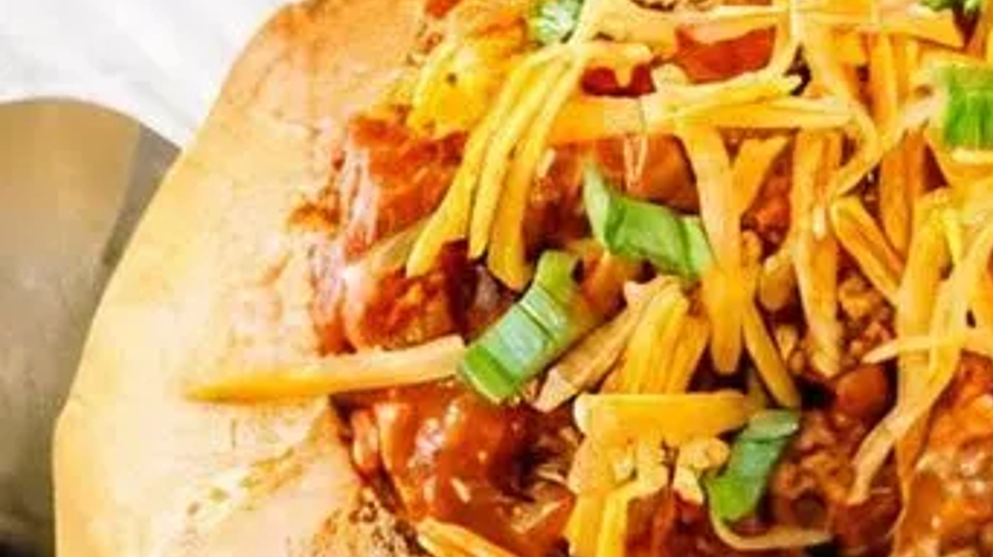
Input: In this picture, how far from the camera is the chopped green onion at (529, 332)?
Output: Somewhere near 356 millimetres.
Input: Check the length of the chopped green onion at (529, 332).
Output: Around 16 millimetres, longest side.
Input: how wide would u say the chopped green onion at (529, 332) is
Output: About 7 millimetres.
